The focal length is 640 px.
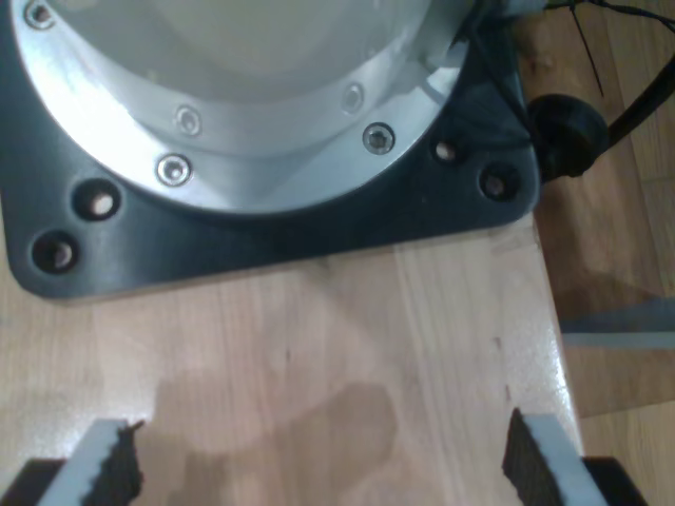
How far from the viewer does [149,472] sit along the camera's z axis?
6.80 inches

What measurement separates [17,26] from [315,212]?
0.09m

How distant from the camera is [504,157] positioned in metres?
0.19

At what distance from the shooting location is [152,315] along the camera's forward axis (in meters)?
0.18

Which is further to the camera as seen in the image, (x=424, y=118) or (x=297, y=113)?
(x=424, y=118)

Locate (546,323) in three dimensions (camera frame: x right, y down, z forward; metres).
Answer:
(0.060, 0.019, 0.187)

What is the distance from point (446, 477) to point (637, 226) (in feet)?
3.07

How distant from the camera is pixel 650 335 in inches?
19.20

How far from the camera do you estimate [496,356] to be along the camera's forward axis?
0.18 meters

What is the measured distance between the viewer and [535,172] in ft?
0.61

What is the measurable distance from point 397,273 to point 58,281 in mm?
92

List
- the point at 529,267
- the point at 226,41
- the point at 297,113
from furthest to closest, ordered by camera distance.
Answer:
the point at 529,267 > the point at 297,113 > the point at 226,41

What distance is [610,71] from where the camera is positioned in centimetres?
103.1

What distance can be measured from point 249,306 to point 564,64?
982 mm

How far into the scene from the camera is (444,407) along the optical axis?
7.17 inches

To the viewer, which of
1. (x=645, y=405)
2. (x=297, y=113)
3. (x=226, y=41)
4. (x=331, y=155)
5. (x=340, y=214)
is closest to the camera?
(x=226, y=41)

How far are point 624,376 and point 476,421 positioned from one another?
864mm

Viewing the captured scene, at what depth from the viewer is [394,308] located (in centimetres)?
18.4

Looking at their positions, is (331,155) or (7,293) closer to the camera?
(331,155)

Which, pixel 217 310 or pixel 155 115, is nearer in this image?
pixel 155 115

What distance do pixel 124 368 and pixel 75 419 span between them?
0.059 feet

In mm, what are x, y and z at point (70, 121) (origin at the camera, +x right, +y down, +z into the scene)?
(-68, -34, 163)

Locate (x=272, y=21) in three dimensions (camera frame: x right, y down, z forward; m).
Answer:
(-0.008, -0.030, 0.082)
